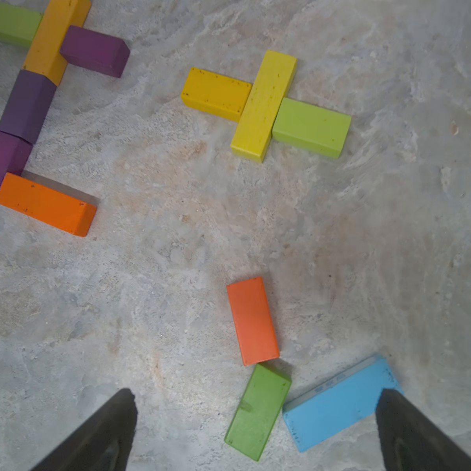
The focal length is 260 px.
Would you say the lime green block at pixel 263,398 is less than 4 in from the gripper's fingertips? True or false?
false
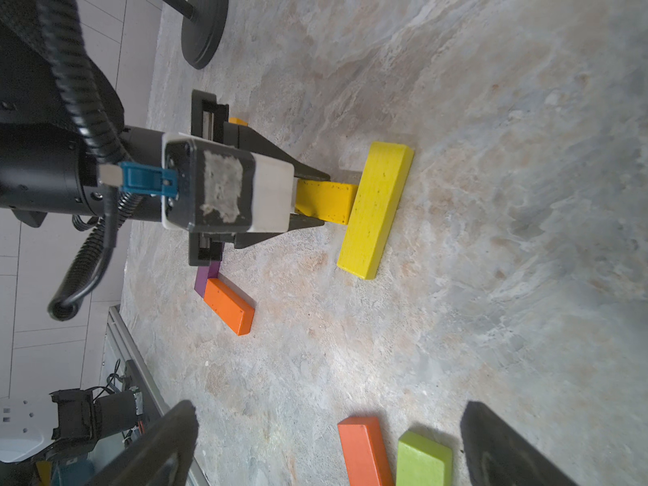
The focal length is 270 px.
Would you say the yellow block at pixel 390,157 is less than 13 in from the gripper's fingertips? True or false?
true
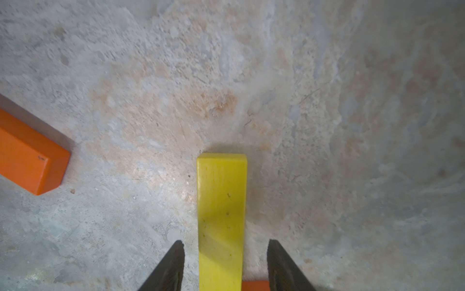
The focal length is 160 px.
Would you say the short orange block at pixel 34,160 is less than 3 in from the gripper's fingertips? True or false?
false
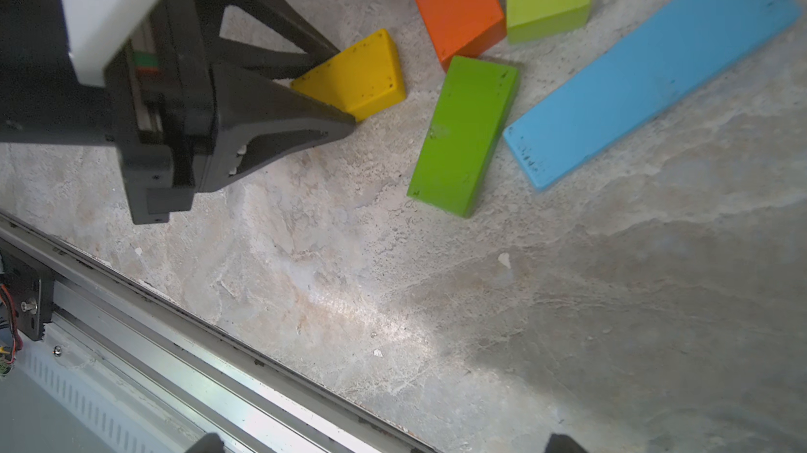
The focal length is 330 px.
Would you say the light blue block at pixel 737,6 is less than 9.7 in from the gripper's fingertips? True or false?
true
